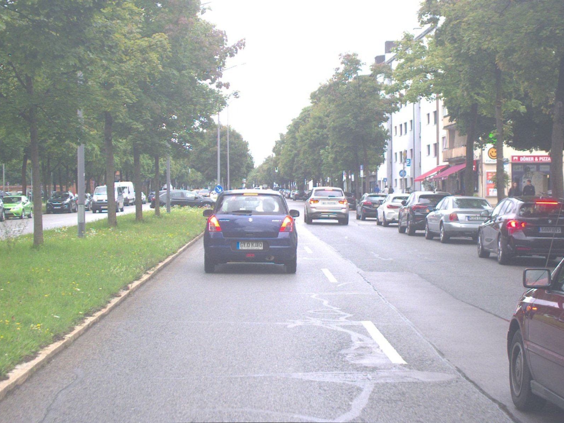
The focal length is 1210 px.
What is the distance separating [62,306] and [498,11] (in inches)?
582

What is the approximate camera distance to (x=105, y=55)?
16798 mm

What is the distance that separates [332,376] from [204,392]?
1334 millimetres

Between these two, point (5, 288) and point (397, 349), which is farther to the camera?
point (5, 288)

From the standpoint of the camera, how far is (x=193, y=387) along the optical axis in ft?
30.1

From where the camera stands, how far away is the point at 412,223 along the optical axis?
44.2 meters

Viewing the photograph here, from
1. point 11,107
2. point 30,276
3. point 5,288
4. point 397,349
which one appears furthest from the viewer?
point 11,107

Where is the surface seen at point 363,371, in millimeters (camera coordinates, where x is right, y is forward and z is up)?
(676, 9962, -1307)

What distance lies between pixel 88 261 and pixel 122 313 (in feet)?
19.2

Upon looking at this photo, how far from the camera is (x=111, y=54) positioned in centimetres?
1688

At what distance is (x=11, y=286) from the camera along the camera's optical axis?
15.3 m

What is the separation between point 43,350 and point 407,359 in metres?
3.20

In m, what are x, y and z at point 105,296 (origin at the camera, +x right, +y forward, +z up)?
(-2.12, 14.54, -1.02)

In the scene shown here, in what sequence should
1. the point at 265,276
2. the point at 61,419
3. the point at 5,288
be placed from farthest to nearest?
the point at 265,276, the point at 5,288, the point at 61,419

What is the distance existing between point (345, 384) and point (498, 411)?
1386 millimetres

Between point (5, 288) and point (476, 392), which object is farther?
point (5, 288)

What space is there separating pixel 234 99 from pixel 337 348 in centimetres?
3115

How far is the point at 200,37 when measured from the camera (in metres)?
33.8

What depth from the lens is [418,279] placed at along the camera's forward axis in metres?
20.2

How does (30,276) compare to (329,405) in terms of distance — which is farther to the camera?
(30,276)

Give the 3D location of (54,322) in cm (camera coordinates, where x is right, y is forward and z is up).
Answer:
(-216, 1149, -105)

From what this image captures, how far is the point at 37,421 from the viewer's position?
306 inches

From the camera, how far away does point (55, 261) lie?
20317 millimetres
